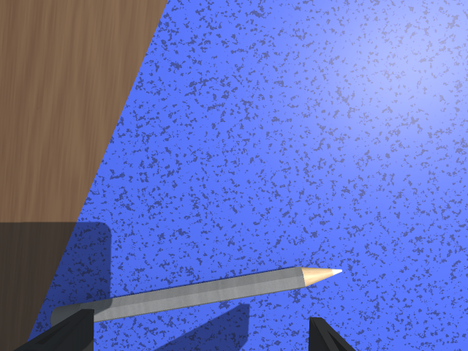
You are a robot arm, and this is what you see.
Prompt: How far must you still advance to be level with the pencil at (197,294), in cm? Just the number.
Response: 3.6

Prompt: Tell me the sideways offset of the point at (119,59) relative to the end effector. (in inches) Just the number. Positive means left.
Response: 1.6

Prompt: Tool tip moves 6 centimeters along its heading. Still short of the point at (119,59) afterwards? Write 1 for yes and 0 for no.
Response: 0

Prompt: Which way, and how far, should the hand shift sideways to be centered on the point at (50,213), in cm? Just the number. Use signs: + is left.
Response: 7.8

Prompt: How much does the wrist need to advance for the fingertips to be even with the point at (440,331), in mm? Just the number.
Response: 43

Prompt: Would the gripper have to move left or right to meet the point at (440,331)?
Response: right

